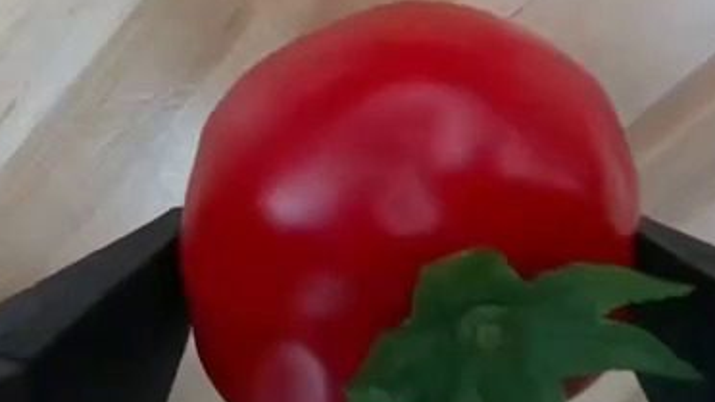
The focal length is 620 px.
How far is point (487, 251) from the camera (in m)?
0.069
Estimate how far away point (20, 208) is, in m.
0.142
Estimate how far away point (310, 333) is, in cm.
7.5
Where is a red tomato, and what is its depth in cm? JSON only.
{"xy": [412, 141], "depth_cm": 7.3}
